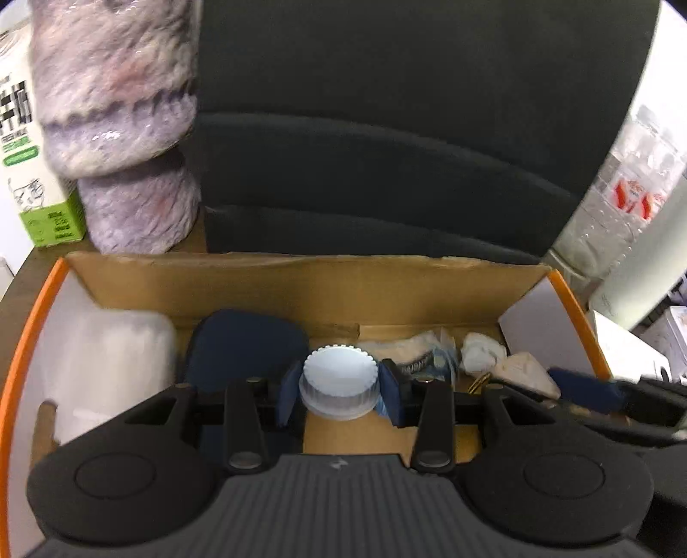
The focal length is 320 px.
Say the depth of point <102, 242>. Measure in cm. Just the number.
20.8
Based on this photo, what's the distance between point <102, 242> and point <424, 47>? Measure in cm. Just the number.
26.4
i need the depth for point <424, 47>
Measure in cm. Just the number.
12.2
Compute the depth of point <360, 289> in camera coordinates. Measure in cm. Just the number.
18.3
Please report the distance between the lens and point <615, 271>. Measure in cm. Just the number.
23.7
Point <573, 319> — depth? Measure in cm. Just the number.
17.2
